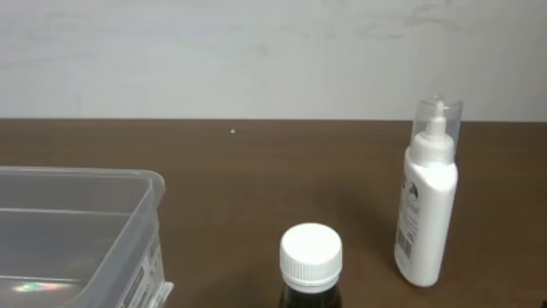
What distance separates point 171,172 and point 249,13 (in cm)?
22.5

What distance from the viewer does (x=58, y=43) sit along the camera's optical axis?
613 millimetres

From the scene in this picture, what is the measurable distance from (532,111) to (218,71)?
423mm

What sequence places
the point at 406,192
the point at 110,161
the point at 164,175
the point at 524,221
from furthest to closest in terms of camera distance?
the point at 110,161 > the point at 164,175 > the point at 524,221 > the point at 406,192

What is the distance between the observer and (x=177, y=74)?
2.021 feet

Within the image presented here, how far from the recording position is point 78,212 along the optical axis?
1.057 ft

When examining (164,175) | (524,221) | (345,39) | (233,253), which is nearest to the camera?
(233,253)

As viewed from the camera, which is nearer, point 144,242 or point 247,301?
point 144,242

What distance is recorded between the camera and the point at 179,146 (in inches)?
22.21

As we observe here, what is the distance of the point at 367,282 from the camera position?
0.343m

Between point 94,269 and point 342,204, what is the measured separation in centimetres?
22.9

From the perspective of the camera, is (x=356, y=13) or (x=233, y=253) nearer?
(x=233, y=253)

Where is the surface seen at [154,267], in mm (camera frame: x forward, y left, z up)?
(300, 80, -76)

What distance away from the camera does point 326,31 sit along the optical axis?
57.2 centimetres

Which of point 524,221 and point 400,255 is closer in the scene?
point 400,255

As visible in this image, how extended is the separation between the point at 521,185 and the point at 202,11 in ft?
1.387

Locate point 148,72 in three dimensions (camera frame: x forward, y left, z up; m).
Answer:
(0.619, 0.169, 0.110)

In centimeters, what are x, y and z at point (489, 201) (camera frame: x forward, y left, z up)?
(43.4, -21.2, -4.7)

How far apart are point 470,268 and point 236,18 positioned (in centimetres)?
40.1

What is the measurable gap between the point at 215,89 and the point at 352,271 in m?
0.351

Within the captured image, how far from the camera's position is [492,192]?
449mm

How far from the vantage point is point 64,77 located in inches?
24.94

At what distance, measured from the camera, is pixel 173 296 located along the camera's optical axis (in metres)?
0.337
